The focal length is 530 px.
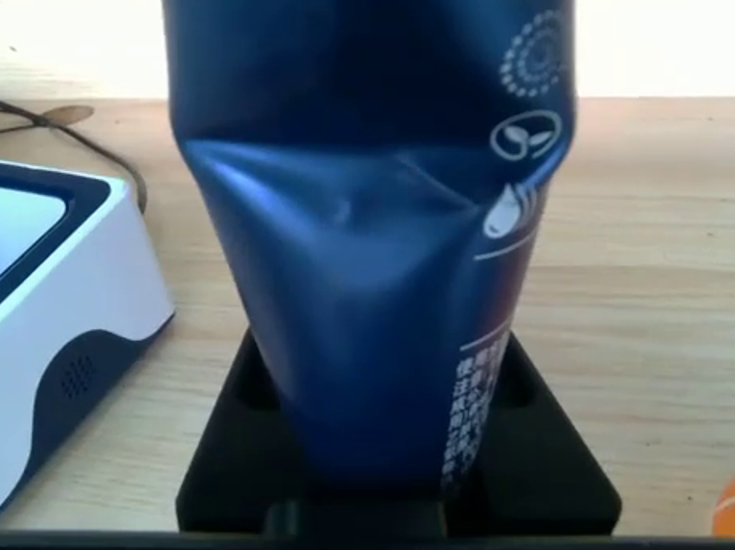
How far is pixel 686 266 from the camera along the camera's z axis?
249mm

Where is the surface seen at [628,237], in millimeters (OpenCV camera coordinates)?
(128, -19, 268)

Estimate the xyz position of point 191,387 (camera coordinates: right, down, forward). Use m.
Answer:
(-0.068, 0.043, 0.198)

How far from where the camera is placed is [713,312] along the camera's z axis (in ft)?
0.741

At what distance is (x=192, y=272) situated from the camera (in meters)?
0.254

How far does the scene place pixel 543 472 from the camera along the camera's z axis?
71 mm

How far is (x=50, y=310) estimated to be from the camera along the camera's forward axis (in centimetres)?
15.6

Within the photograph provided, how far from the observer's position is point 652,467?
6.87 inches

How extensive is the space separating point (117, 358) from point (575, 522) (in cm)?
17.2

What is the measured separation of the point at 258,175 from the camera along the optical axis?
48 mm

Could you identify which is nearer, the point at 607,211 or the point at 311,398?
the point at 311,398

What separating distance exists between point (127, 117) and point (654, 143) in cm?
38.4

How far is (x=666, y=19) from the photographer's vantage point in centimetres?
35.6

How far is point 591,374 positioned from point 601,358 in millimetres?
10

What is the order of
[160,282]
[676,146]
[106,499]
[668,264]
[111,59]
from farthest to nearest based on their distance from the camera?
[111,59]
[676,146]
[668,264]
[160,282]
[106,499]

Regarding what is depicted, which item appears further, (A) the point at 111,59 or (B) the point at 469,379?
(A) the point at 111,59

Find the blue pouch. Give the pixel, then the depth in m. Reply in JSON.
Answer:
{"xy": [370, 258], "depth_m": 0.050}

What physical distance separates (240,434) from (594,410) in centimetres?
15.4
